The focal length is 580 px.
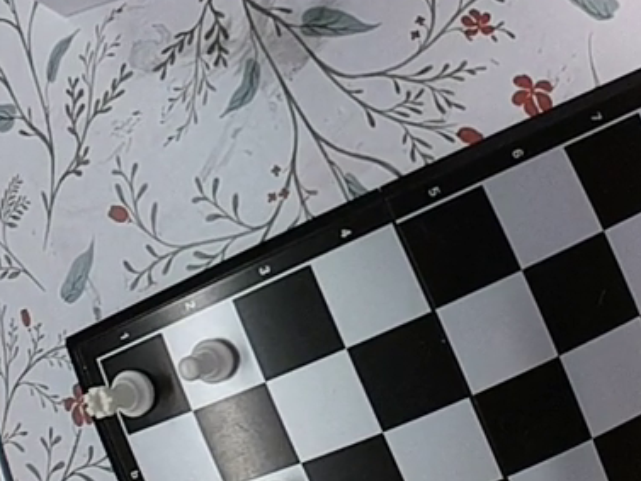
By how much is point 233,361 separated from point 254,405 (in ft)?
0.057

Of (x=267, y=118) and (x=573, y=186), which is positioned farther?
(x=267, y=118)

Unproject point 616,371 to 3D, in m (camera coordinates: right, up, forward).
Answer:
(0.098, -0.044, 0.173)

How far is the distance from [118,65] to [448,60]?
14.5 centimetres

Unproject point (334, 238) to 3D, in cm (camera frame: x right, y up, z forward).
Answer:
(0.5, 0.1, 19.9)

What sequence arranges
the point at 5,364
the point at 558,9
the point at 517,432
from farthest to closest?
the point at 5,364 > the point at 558,9 > the point at 517,432

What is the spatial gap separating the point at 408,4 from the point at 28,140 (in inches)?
7.33

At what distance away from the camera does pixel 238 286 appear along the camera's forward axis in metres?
0.206

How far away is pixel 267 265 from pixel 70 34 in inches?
6.27

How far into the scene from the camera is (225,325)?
0.206 meters

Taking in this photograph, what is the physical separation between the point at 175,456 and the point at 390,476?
81 millimetres

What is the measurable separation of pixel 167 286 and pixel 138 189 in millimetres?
43

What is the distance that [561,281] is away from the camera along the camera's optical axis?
180mm

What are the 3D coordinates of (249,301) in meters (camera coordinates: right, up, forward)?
(-0.025, -0.022, 0.204)

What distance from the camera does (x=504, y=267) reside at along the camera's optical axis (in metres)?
0.185

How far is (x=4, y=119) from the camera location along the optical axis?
0.260 m

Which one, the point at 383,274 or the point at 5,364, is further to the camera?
the point at 5,364

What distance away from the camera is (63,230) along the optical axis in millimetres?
244

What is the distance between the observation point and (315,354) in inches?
7.75

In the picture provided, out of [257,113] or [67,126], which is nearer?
[257,113]

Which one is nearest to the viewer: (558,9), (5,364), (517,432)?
(517,432)

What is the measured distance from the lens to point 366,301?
19.5 cm

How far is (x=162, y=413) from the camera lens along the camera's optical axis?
0.208 metres
